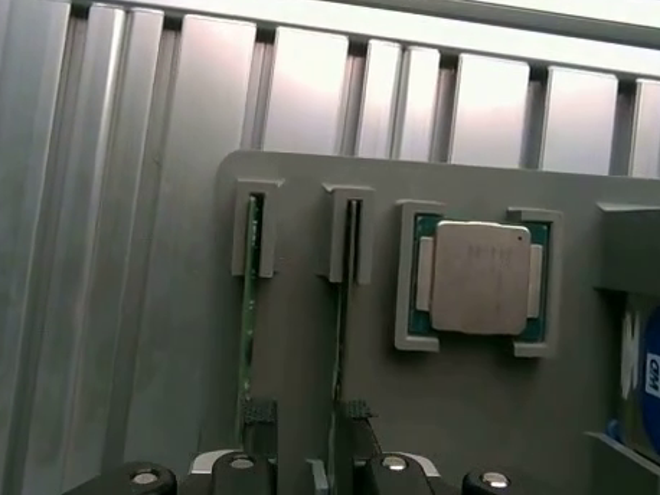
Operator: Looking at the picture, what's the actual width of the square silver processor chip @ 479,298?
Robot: 3.7 centimetres.
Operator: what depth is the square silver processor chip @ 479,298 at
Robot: 21.9 centimetres.
